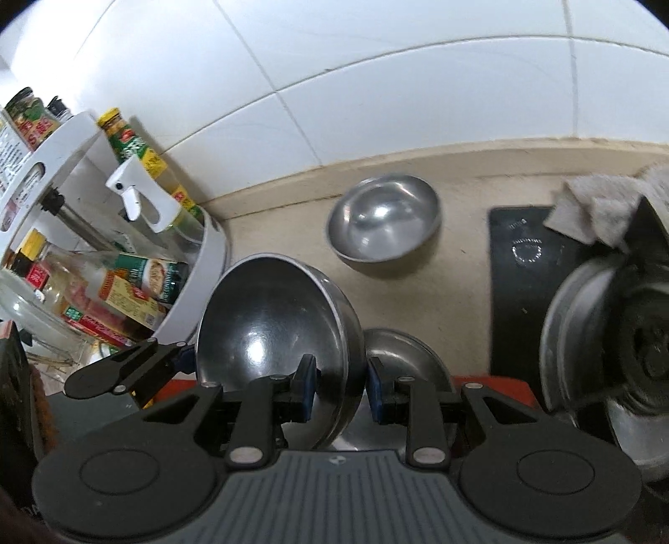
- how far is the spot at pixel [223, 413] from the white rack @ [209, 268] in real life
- Estimated: 0.342 m.
